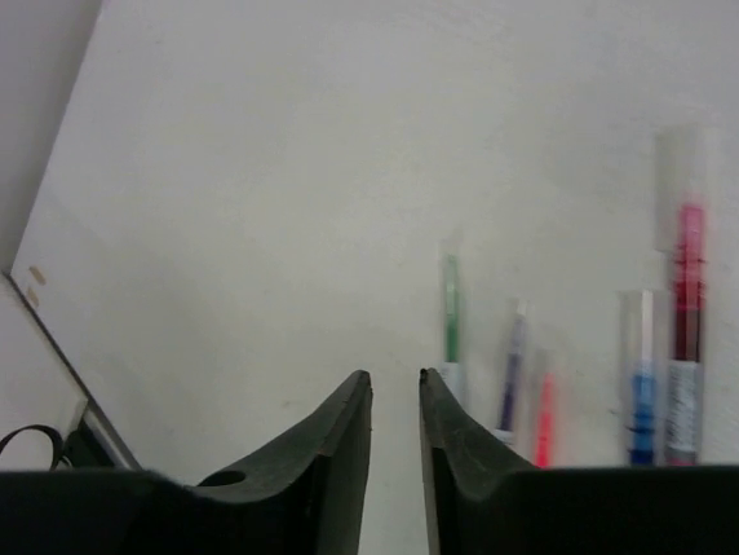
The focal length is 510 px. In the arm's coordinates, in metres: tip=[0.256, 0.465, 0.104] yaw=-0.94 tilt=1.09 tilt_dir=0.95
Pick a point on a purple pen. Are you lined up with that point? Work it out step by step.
Purple pen: at (518, 346)
Spot straight below the gripper: (494, 379)
Gap right in the image ~ 0.012 m
Gap up in the image ~ 0.013 m
Image right, in the arm's axes = (cos(yaw), sin(yaw)) = (cos(-0.94), sin(-0.94)) = (0.590, -0.808)
Image up, in the arm's axes = (-sin(yaw), cos(yaw)) = (0.808, 0.590)
Move = gap right * image right + gap up * image up = 0.012 * (0.590, -0.808) + 0.013 * (0.808, 0.590) = (0.018, -0.002) m
New position = tip + move = (0.256, 0.465) + (0.018, -0.002) = (0.274, 0.463) m
Distance to move = sqrt(0.018**2 + (-0.002)**2) = 0.018 m
Lined up (within 0.02 m)? 0.018 < 0.02, so yes
